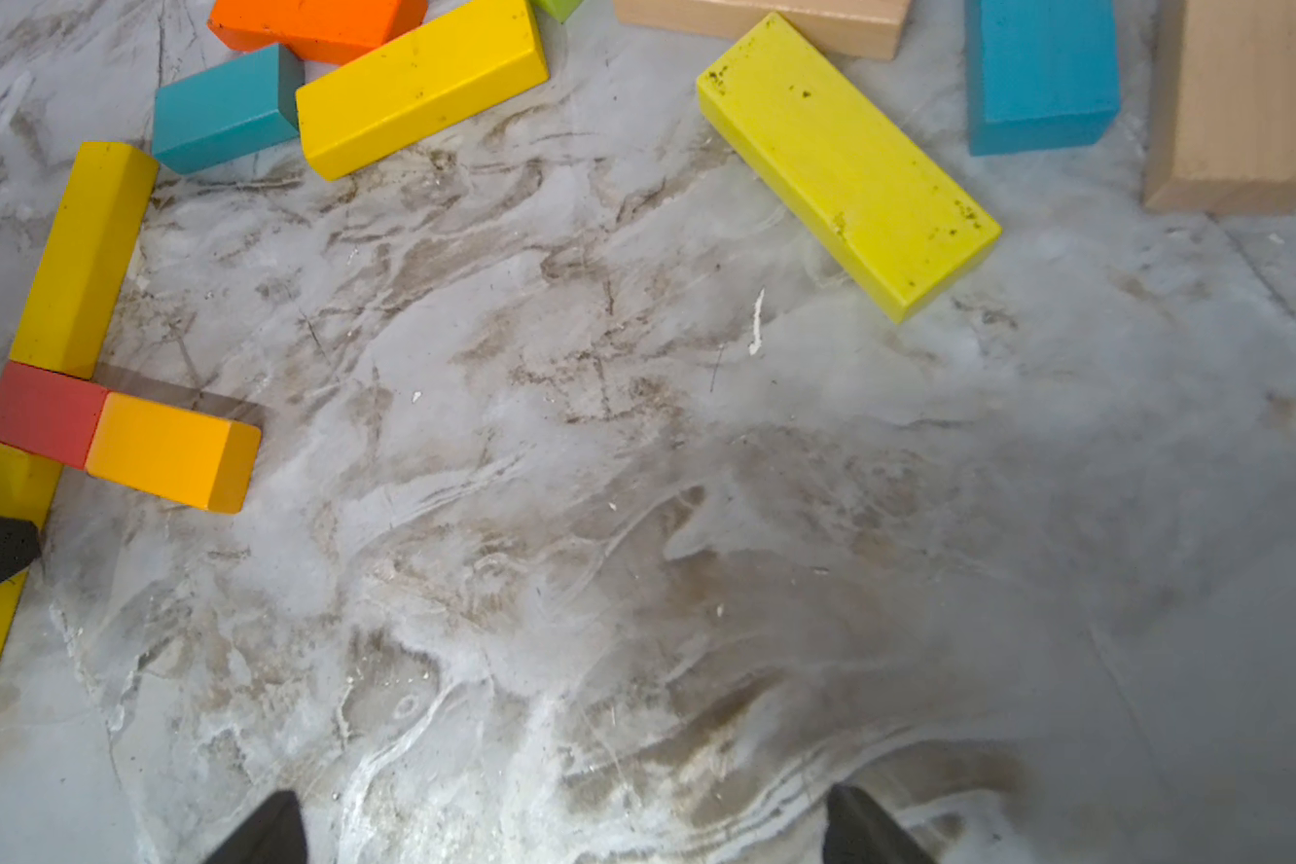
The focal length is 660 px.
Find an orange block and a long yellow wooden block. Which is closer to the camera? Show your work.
Orange block: pixel (332, 11), depth ~ 24.3 cm
Long yellow wooden block: pixel (877, 201), depth ~ 17.2 cm
Comparison: 17.2 < 24.3
Closer: long yellow wooden block
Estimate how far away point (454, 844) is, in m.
0.188
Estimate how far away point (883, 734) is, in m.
0.162
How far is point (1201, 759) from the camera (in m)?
0.143
